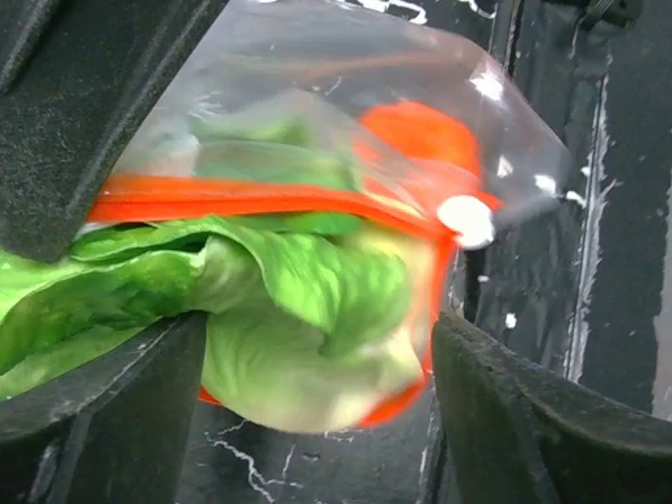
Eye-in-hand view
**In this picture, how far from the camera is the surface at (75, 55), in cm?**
10.0 cm

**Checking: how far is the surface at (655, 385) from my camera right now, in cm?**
34.0 cm

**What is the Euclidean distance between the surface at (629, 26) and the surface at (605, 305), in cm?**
19.5 cm

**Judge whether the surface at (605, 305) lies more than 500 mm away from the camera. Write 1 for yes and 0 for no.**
0

